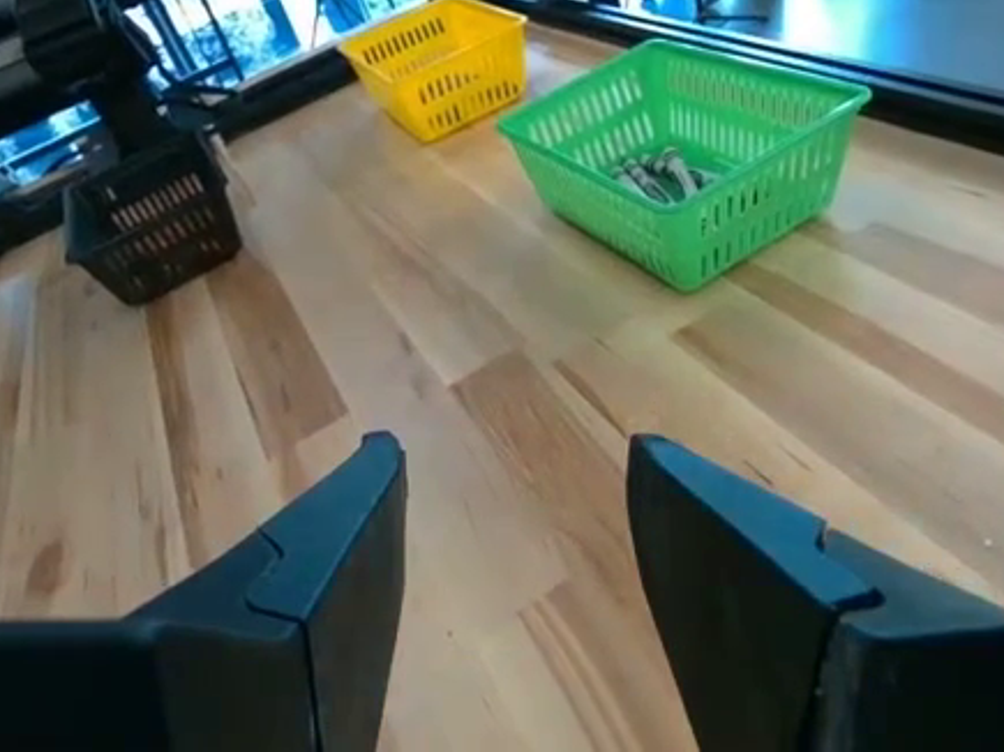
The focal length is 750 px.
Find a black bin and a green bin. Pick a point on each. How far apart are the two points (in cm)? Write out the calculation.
Black bin: pixel (162, 220), depth ≈ 47.3 cm
Green bin: pixel (753, 118), depth ≈ 37.8 cm
Gap in the image plane ≈ 33.9 cm
Depth gap = 47.3 − 37.8 = 9.5 cm
Straight-line distance = √(gap in the image plane² + depth gap²) = √(33.9² + 9.5²) = 35.2 cm
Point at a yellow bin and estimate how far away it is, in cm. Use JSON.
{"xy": [446, 93], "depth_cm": 53.8}
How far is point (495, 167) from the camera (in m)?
0.498
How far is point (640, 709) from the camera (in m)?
0.214
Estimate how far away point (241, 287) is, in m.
0.482
